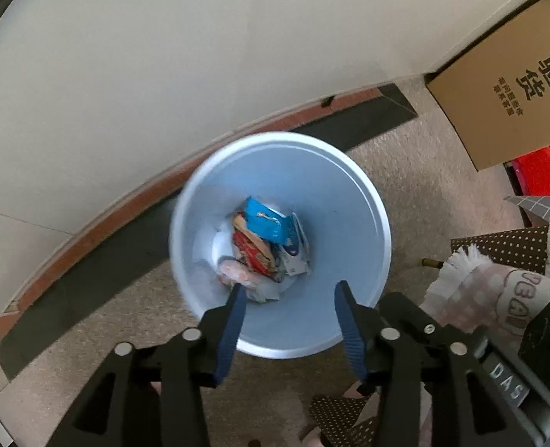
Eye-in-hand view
### For this image, determine the depth of the spot at pixel (x=212, y=84).
266mm

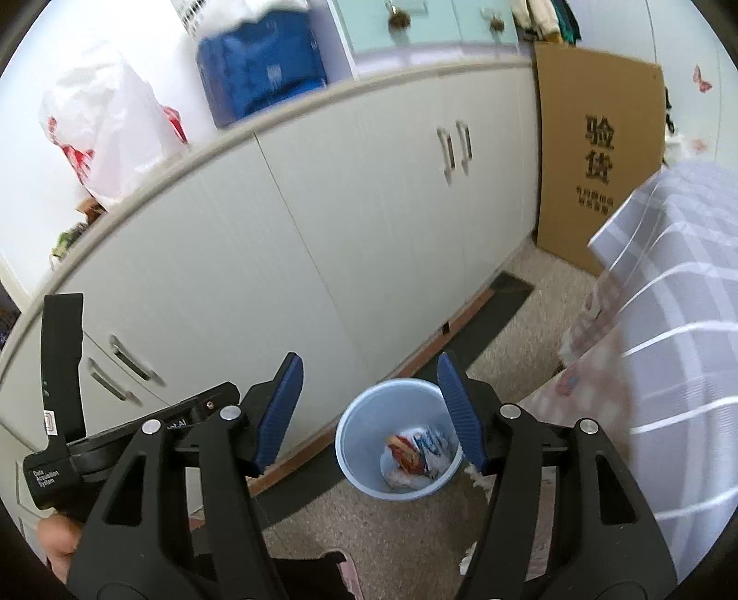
### For this image, determine the depth of the spot at pixel (x=158, y=395).
367mm

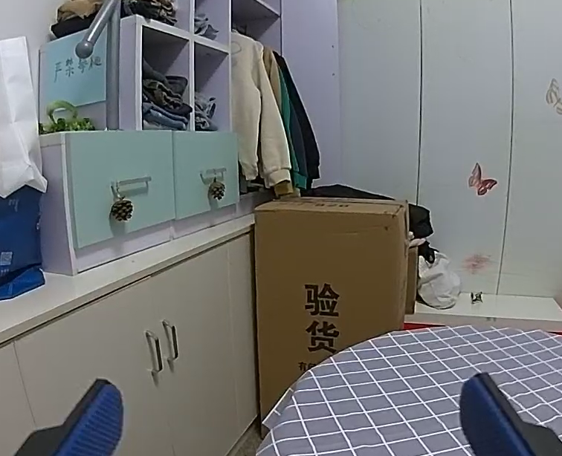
### For this image, determine the depth of the spot at pixel (x=221, y=238).
1250mm

